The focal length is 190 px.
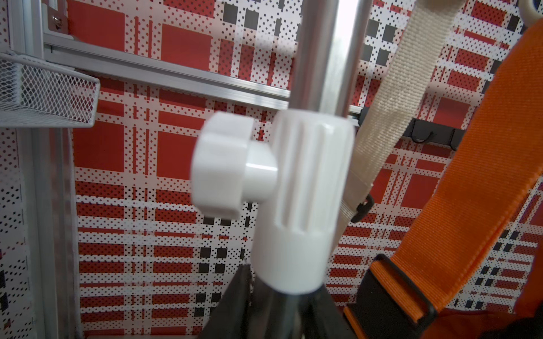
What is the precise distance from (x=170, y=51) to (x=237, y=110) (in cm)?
11.8

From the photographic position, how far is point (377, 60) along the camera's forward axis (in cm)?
31.9

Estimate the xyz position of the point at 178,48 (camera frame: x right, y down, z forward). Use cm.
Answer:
(-13.9, -16.2, 27.5)

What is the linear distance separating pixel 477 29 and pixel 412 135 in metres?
0.214

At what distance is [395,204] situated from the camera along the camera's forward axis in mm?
406

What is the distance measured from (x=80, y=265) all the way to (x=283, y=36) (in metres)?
0.494

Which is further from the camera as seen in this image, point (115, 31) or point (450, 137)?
point (450, 137)

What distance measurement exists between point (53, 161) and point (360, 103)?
473 mm

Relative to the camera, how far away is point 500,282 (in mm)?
510

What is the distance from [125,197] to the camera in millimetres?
316

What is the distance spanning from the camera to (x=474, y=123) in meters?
0.111

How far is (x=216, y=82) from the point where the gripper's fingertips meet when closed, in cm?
25.4

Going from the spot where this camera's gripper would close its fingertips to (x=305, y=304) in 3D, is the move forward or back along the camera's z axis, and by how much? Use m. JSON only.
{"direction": "back", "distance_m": 0.032}

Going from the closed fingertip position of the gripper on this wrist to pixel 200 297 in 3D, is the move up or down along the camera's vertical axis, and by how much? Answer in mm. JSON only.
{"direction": "down", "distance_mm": 200}

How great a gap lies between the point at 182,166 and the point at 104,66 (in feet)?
0.512

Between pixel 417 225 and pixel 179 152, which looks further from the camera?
pixel 179 152

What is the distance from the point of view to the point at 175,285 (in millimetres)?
375

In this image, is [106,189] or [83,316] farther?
[83,316]

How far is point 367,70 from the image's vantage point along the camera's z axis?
0.321 metres

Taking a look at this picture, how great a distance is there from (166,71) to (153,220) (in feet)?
0.766

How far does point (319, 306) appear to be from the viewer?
0.212 feet

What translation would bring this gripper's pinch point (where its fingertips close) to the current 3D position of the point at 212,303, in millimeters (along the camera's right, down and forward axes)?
(-131, 219, 307)

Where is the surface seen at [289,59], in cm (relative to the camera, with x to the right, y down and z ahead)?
(2.4, -16.0, 30.0)

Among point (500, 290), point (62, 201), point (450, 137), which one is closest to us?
point (62, 201)

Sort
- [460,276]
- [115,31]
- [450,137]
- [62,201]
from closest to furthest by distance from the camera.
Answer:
[460,276]
[115,31]
[62,201]
[450,137]

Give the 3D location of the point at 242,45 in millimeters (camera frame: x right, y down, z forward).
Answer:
(-48, -172, 286)

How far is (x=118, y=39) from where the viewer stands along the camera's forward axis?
0.862 ft
